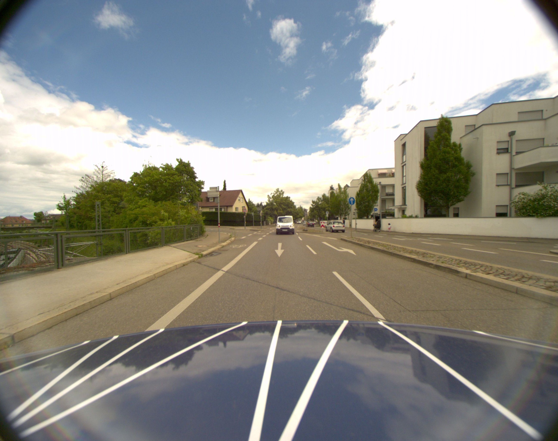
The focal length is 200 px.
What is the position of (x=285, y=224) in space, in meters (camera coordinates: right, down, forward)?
(0.60, 0.20, 21.58)

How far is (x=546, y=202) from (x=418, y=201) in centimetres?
899

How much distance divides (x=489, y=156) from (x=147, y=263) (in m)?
27.1

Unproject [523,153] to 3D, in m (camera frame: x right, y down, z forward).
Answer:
(20.41, -5.82, 16.45)

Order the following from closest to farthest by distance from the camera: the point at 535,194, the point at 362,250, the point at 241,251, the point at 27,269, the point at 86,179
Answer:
the point at 27,269, the point at 362,250, the point at 241,251, the point at 535,194, the point at 86,179

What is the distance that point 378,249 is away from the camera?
9.24m

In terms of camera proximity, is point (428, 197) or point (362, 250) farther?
point (428, 197)

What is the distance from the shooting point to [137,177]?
22.8 meters

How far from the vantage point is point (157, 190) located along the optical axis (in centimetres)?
2142

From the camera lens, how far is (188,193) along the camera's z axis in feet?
74.9

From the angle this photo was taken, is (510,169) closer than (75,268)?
No

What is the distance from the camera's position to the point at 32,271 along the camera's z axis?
19.6 feet

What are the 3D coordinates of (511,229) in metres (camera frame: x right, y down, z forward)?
(18.01, 0.49, 15.26)

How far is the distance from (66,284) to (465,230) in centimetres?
2509

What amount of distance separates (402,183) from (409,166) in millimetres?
2626

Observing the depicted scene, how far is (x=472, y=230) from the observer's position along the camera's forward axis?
17.0 metres

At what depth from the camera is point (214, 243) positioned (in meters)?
13.5

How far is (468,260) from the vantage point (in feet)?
25.5

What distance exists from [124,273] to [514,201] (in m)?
25.0

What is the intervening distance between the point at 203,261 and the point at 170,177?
1745 cm

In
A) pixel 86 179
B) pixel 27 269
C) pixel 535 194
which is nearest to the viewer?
pixel 27 269

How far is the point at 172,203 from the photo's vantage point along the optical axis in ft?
71.3

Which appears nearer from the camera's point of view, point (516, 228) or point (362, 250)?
point (362, 250)
